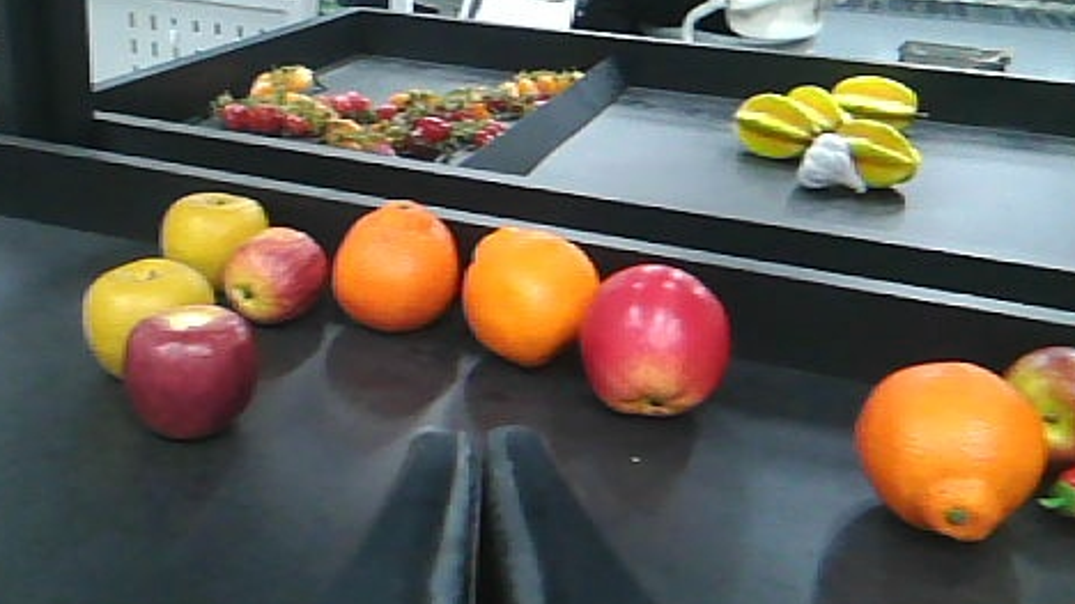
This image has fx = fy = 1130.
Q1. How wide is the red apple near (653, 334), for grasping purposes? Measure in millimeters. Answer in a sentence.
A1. The red apple near (653, 334) measures 94 millimeters across.

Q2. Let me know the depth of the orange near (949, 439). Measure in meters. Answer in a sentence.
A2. Along the camera's viewing axis, the orange near (949, 439) is 0.596 meters out.

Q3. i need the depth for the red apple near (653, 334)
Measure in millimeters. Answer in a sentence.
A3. Measured from the camera, the red apple near (653, 334) is 698 millimeters away.

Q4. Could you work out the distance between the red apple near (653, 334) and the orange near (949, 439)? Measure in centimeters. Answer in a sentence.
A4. The orange near (949, 439) lies at a distance from the red apple near (653, 334) of about 17.8 centimeters.

